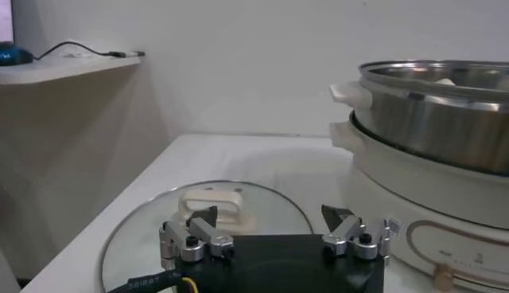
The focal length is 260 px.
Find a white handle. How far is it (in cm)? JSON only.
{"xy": [348, 94], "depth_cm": 32.3}
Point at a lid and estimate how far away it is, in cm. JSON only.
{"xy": [130, 256], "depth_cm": 33.3}
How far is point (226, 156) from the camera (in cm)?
60.8
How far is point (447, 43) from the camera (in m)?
0.591
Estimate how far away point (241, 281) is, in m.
0.129
